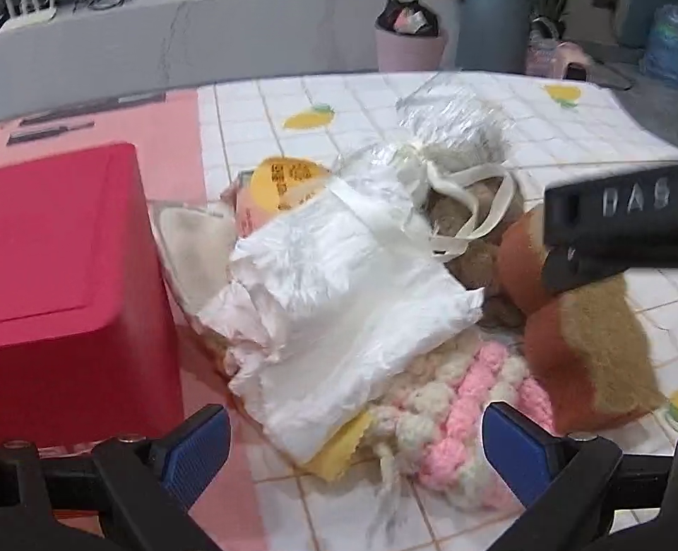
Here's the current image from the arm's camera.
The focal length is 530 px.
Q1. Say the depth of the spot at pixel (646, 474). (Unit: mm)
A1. It's about 81 mm away.

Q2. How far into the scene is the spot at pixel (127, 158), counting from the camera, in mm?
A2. I'd estimate 205 mm.

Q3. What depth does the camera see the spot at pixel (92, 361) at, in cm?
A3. 14 cm.

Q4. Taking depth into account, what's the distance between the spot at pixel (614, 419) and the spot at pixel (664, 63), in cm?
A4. Close to 255 cm.

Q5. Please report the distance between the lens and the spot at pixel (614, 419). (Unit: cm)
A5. 21 cm from the camera.

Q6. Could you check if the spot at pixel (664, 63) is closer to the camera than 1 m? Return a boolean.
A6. false

